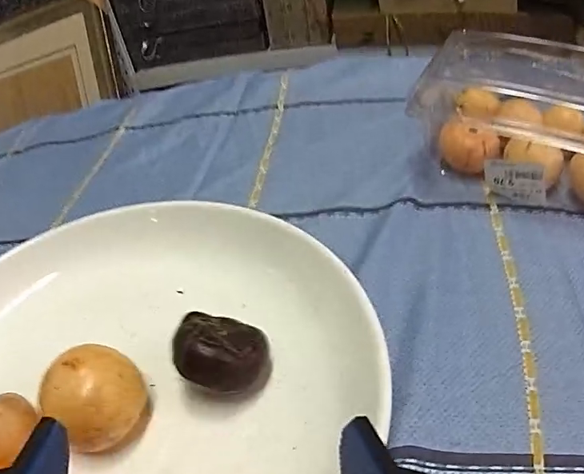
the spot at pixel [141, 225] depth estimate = 27.5 cm.
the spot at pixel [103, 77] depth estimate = 118.8 cm.
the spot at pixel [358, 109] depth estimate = 41.3 cm.
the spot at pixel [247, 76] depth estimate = 50.8 cm.
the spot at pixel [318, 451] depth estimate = 16.7 cm.
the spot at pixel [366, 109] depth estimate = 41.0 cm.
